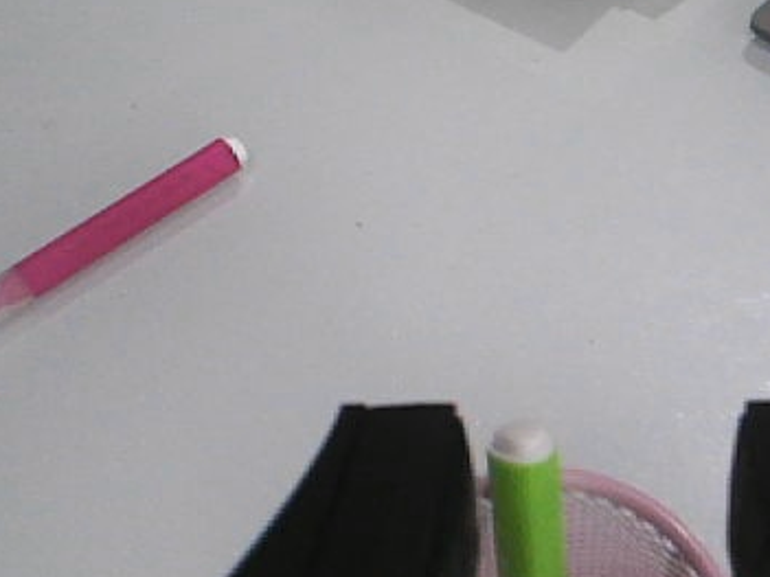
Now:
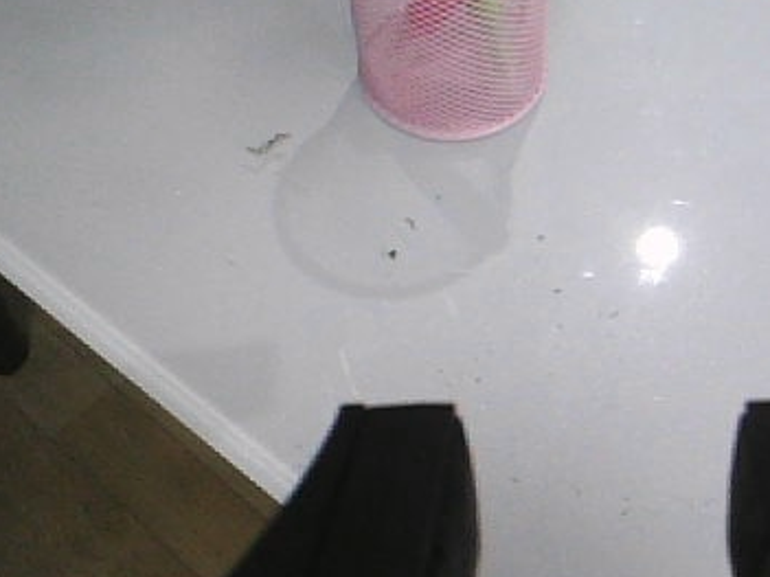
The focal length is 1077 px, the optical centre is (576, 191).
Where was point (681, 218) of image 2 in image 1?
out of view
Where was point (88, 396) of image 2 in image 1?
out of view
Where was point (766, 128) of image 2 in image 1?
out of view
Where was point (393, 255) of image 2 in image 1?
out of view
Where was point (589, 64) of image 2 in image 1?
out of view
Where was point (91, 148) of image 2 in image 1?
out of view
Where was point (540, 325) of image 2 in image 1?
out of view
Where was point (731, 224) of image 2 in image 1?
out of view
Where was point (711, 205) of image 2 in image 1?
out of view
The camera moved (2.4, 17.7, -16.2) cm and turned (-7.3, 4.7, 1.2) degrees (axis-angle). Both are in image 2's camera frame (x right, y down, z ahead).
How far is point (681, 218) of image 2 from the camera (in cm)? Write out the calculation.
Match in image 1: out of view, so can't triangulate
Depth ≈ 43.6 cm
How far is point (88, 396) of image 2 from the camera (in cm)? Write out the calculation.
Match in image 1: out of view, so can't triangulate
Depth ≈ 119.6 cm
